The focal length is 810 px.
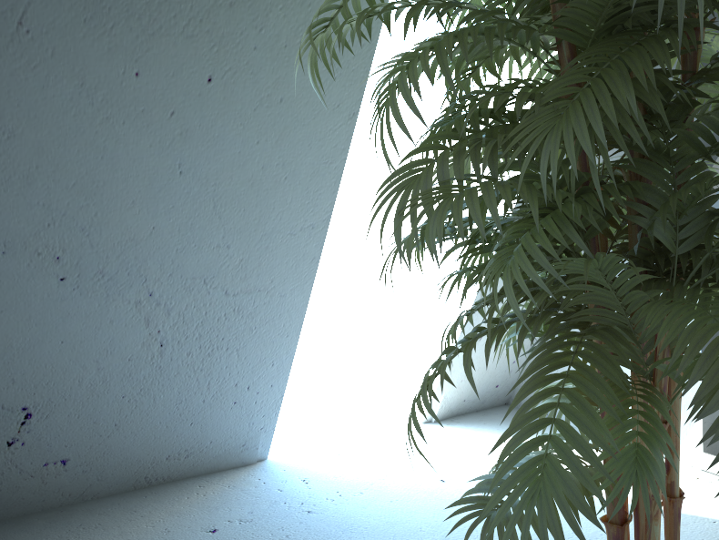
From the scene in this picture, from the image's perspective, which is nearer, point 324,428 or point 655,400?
point 655,400

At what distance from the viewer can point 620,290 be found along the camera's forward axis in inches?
41.9

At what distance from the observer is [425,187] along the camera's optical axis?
3.28 feet

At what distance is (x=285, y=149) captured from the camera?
2.07 meters

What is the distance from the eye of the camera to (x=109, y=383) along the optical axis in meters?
2.37

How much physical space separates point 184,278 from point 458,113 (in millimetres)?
1182

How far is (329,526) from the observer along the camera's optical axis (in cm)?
235

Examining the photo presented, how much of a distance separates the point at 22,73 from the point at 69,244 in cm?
47

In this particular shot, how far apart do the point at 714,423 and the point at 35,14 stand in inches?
56.1

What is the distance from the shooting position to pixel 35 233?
75.9 inches

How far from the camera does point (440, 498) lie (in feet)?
8.19

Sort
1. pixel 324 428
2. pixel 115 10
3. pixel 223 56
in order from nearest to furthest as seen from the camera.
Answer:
pixel 115 10 → pixel 223 56 → pixel 324 428

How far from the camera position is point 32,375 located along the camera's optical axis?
2222 millimetres

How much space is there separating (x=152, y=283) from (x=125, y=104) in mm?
554

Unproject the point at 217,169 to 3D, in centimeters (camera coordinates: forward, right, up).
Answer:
(202, -35, 25)

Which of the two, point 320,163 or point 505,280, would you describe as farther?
point 320,163

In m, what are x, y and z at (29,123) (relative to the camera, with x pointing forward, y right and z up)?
(1.74, -0.70, 0.31)

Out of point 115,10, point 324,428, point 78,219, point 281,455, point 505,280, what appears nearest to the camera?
point 505,280

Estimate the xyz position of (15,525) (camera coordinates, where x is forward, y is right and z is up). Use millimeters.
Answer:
(2523, -1047, -778)

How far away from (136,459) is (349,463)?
2.37 feet

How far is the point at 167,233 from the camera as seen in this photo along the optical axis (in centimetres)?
209

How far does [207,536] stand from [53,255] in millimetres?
924

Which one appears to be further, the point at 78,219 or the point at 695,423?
the point at 695,423
